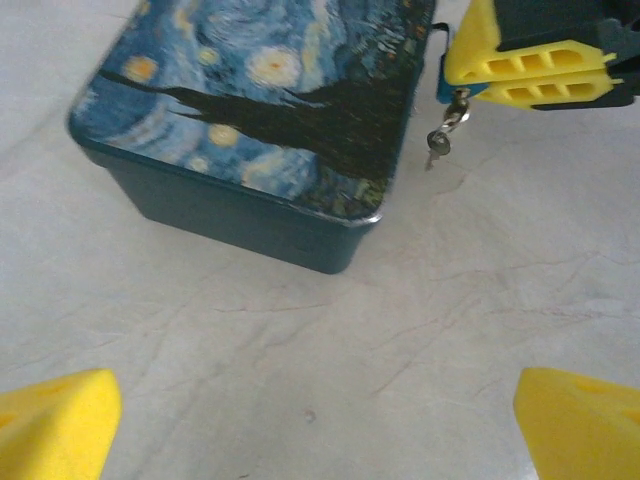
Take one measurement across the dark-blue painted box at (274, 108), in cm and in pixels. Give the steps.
Actual size ≈ 12.6 cm
Endpoints: (102, 64), (401, 142)
Apparent size = √((401 − 102)² + (142 − 64)²) = 309 px
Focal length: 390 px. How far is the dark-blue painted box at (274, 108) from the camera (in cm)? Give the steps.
Depth = focal length × actual size / apparent size = 390 × 12.6 / 309 = 15.9 cm
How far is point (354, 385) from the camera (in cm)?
19.3
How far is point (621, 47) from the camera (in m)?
0.132
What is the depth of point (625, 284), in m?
0.224
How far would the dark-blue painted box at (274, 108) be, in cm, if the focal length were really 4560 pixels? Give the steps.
Depth = focal length × actual size / apparent size = 4560 × 12.6 / 309 = 185.9 cm
